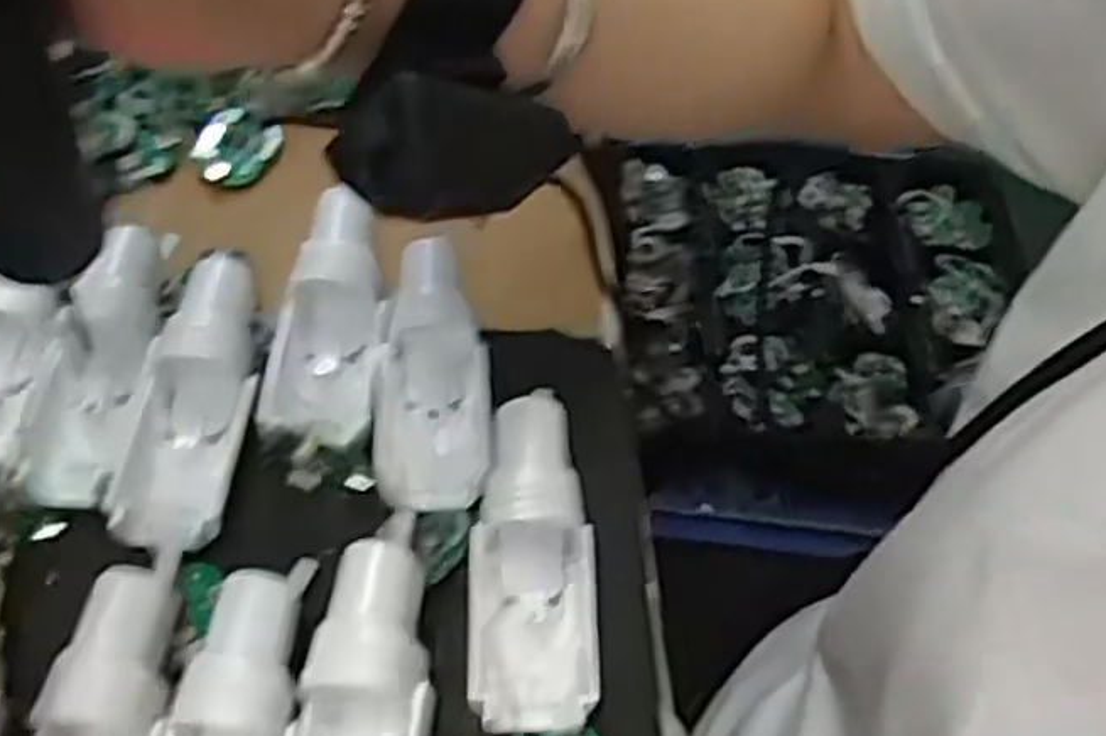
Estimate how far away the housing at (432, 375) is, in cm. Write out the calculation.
Edge pixels: (439, 237), (428, 513)
True size ≈ 8.9 cm
Apparent size = √((439 − 428)² + (513 − 237)²) = 276 px
Focal length ≈ 1100 px
Distance from the camera = focal length × true size / apparent size = 1100 × 8.9 / 276 = 35.5 cm
